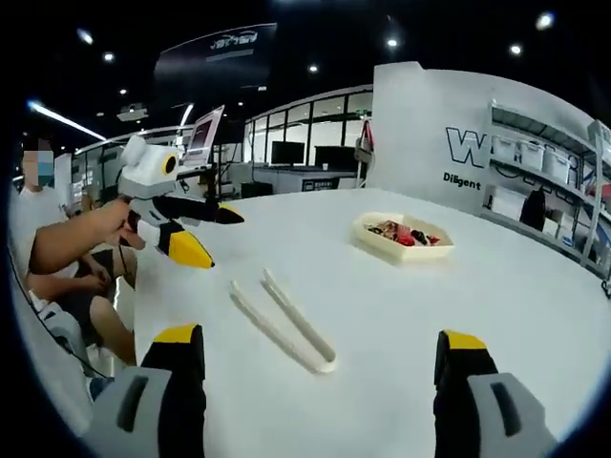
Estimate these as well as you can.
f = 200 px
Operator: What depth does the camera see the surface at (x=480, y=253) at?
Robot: 35.9cm.
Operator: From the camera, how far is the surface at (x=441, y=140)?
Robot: 197.4cm.
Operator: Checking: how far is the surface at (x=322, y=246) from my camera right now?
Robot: 34.7cm.
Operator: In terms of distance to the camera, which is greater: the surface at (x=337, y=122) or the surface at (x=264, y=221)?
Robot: The surface at (x=337, y=122).
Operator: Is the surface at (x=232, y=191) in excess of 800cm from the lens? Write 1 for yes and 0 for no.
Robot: 0
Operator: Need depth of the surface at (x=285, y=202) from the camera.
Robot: 64.6cm.
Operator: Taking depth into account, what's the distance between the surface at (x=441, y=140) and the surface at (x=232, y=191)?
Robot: 374.6cm.
